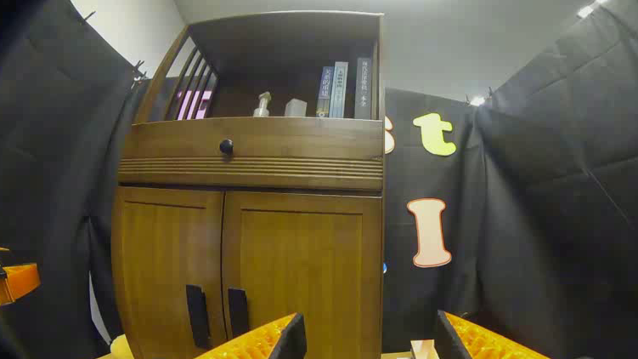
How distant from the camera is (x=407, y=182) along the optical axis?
3.485ft

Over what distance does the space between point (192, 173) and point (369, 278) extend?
1.207ft

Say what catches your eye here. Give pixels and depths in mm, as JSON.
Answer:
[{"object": "brown wooden shoe cabinet", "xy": [251, 161], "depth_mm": 462}]

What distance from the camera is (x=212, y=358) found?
8.8 centimetres

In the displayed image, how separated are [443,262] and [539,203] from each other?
1.549ft

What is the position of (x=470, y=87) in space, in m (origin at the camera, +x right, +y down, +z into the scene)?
(0.804, -0.607, 1.265)

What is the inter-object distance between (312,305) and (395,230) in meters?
0.67

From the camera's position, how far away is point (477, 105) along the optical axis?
1.19 meters

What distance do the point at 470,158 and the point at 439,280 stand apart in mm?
644

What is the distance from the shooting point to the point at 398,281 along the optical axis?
93.6 cm

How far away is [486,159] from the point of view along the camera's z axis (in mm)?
1059

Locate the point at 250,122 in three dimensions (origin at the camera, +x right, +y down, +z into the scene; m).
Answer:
(-0.130, -0.121, 0.488)

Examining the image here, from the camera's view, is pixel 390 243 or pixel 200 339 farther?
pixel 390 243

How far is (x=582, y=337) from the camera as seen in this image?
342 millimetres

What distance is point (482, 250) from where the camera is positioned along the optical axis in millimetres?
944

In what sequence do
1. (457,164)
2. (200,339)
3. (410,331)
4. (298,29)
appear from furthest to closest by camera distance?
(457,164) → (410,331) → (298,29) → (200,339)

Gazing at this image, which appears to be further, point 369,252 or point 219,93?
point 219,93

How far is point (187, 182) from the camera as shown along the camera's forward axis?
0.45 metres
